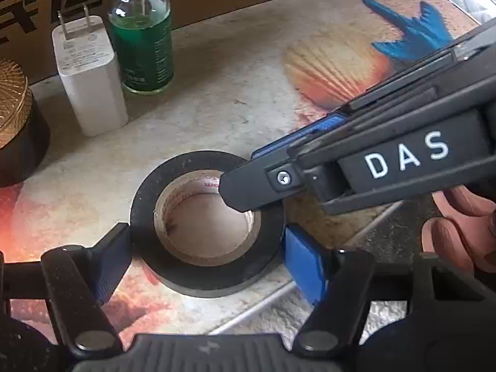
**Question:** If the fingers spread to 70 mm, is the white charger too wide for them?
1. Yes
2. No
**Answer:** 2.

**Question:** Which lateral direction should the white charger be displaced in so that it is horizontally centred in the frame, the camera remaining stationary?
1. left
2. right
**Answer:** 2.

